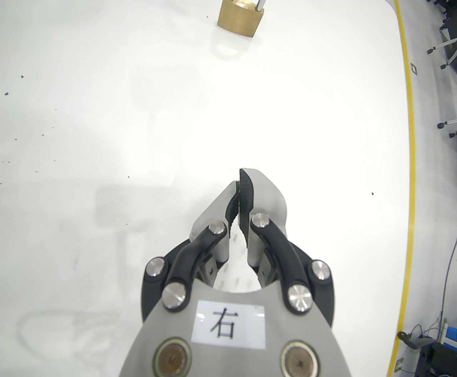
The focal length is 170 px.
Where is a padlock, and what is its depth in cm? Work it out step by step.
Location: (239, 19)
Edges: (220, 9), (261, 19)
Size in the image = √((261 - 220)² + (19 - 9)²) = 42 px
Actual size ≈ 4.5 cm
Depth = focal length × actual size / size in the image = 170 × 4.5 / 42 = 18.2 cm
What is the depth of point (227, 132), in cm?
17.8
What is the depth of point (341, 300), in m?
0.202
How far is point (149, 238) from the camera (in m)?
0.148
